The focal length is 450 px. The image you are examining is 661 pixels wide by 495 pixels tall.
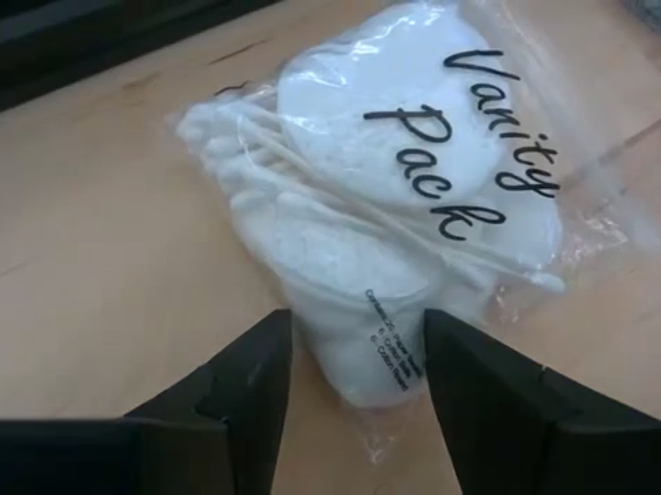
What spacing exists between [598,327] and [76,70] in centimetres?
16.0

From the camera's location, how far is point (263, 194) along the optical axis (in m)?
0.103

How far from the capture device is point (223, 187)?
106 millimetres

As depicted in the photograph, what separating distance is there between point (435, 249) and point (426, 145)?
0.025 m

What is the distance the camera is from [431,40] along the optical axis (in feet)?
0.378

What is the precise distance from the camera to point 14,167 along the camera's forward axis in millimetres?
115

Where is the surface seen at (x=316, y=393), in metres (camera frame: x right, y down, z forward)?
(-0.004, 0.035, 0.107)

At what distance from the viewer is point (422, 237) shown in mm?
102

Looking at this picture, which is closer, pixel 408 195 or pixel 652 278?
pixel 408 195

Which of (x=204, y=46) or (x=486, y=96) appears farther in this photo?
(x=204, y=46)

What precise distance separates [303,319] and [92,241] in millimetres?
58

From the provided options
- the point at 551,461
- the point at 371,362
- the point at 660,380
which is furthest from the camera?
the point at 660,380

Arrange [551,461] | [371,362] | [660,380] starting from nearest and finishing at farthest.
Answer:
[551,461] → [371,362] → [660,380]

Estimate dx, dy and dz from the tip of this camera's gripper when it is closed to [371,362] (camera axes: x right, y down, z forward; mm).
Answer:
(1, 5, -11)

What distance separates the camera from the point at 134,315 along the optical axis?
0.107 metres

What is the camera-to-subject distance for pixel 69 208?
0.113 metres

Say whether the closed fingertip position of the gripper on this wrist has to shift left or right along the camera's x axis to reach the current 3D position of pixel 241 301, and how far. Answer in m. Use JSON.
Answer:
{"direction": "left", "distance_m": 0.031}

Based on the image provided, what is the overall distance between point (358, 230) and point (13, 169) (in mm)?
92

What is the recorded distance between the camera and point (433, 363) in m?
0.097

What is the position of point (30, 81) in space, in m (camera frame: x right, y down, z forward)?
(-0.080, -0.045, 0.117)

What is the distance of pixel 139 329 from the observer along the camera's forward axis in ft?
0.350

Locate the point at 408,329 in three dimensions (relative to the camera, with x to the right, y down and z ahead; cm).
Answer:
(1.7, 1.8, 9.9)

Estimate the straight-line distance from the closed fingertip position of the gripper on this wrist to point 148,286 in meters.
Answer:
0.055

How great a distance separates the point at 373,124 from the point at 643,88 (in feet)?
0.351

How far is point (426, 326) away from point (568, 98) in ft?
0.316

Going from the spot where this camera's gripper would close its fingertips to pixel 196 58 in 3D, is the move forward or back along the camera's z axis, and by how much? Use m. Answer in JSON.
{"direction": "forward", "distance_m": 0.022}

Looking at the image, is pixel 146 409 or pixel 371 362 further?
pixel 371 362
